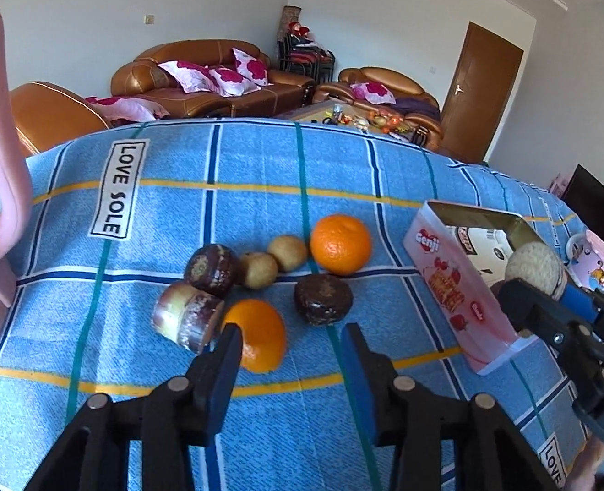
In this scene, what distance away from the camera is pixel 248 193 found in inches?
8.88

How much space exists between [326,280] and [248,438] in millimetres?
102

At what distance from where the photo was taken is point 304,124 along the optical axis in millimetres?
274

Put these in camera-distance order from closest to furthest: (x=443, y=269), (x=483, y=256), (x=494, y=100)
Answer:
(x=443, y=269), (x=483, y=256), (x=494, y=100)

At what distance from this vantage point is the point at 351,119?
175.6 centimetres

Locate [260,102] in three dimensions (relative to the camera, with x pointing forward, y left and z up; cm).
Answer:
(213.2, 33.5, 120.8)

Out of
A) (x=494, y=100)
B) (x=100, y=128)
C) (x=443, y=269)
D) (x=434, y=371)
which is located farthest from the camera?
(x=494, y=100)

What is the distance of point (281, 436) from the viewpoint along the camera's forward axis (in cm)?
11.6

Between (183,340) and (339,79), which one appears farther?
(339,79)

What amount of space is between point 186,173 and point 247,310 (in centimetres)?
13.7

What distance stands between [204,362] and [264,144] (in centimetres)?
20.5

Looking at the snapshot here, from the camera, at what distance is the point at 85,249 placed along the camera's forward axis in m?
0.161

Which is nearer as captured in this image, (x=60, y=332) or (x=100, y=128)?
(x=60, y=332)

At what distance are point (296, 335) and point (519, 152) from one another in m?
4.045

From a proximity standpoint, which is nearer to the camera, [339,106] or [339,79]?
[339,106]

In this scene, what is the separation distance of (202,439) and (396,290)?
18.1 centimetres

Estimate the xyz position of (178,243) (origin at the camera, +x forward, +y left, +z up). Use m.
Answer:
(0.190, 0.089, 0.002)

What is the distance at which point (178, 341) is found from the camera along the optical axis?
0.423ft

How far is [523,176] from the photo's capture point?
2.573 metres

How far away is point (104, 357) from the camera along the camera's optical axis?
0.393 feet

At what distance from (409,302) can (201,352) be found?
0.153 m

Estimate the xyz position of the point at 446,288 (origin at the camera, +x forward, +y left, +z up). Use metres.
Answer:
(0.201, -0.116, -0.033)

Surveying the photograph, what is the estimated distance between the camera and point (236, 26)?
8.150 feet
